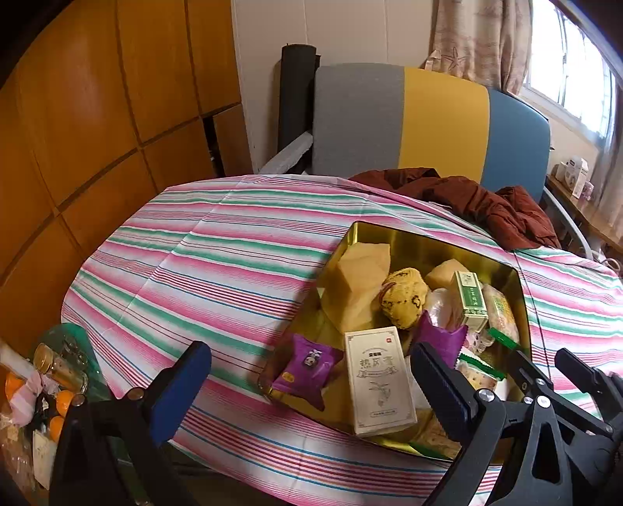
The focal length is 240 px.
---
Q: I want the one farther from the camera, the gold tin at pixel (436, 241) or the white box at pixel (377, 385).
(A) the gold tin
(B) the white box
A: (A) the gold tin
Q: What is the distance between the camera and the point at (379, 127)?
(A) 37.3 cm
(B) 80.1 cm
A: (B) 80.1 cm
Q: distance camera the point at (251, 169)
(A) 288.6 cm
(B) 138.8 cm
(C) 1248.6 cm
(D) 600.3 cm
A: (B) 138.8 cm
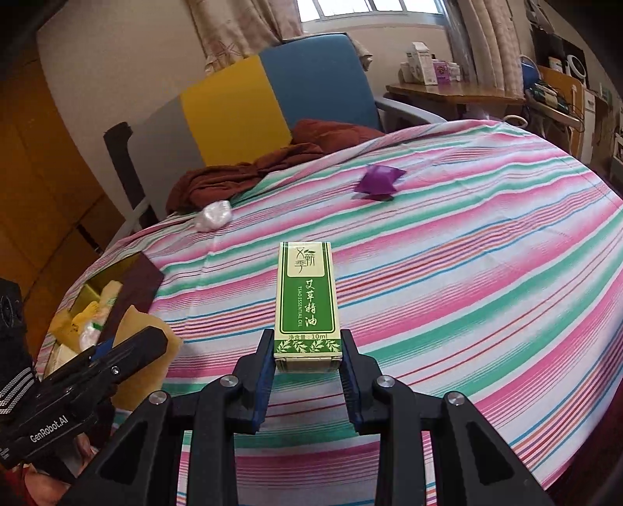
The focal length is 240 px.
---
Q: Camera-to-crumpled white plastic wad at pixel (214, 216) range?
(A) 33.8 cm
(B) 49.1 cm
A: (A) 33.8 cm
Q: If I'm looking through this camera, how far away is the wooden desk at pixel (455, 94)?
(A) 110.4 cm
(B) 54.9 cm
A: (B) 54.9 cm
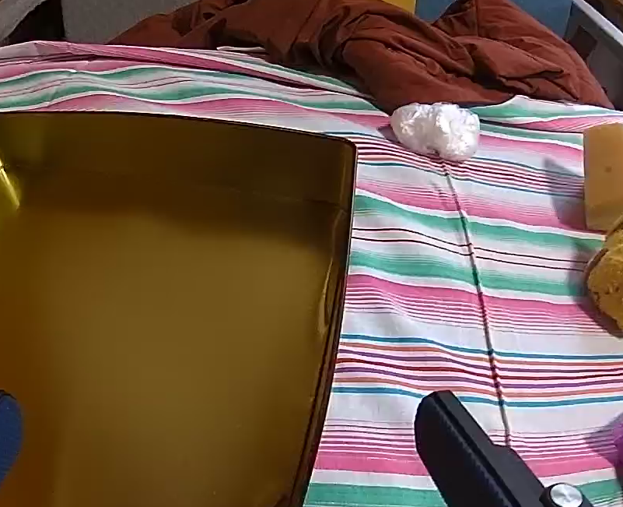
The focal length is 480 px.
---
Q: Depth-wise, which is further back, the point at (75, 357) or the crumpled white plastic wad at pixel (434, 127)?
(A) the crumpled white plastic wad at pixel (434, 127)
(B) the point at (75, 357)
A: (A) the crumpled white plastic wad at pixel (434, 127)
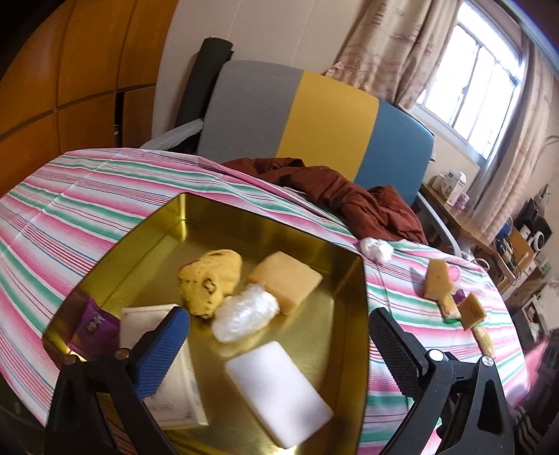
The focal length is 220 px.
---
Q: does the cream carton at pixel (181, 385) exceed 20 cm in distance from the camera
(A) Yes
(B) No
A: (B) No
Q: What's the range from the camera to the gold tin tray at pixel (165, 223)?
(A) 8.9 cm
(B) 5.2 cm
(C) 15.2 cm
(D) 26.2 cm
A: (D) 26.2 cm
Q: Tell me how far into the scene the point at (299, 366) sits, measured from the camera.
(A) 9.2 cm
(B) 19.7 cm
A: (B) 19.7 cm
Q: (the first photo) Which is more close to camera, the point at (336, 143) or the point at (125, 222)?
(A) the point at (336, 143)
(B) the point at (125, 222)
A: (B) the point at (125, 222)
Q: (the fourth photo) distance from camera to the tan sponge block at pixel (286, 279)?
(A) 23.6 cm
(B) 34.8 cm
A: (A) 23.6 cm
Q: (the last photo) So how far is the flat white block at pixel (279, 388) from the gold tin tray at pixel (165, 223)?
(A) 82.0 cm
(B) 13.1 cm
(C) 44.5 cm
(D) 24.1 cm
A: (D) 24.1 cm
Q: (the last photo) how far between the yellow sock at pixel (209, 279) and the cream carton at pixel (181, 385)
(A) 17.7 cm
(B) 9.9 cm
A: (B) 9.9 cm
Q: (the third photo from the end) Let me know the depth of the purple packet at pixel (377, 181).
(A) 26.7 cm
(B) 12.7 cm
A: (A) 26.7 cm
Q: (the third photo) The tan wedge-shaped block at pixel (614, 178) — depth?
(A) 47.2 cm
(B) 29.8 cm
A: (B) 29.8 cm
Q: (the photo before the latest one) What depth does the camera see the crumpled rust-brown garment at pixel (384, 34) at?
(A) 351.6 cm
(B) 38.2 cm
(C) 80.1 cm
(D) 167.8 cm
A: (B) 38.2 cm
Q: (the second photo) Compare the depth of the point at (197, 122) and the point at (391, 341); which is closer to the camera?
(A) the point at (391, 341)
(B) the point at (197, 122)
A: (A) the point at (391, 341)
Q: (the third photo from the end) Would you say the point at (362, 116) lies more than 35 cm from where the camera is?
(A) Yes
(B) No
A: (A) Yes
